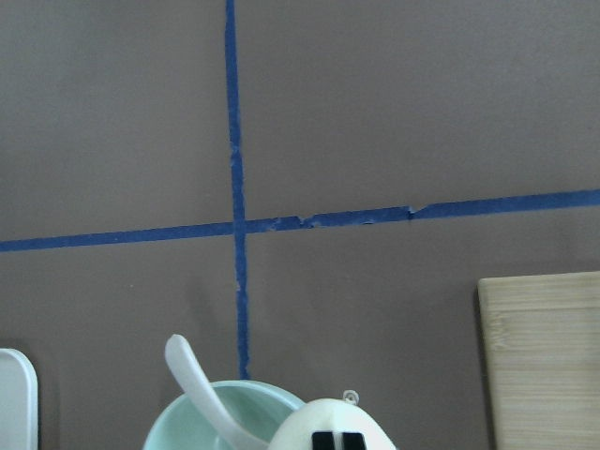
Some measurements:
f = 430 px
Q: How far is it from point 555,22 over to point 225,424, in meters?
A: approx. 0.328m
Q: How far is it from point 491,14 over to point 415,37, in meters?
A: approx. 0.051m
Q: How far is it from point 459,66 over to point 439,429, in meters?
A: approx. 0.241m
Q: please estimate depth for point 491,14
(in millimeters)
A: approx. 293mm
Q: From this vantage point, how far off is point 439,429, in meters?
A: approx. 0.276m
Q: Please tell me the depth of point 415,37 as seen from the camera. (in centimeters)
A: approx. 30.7cm
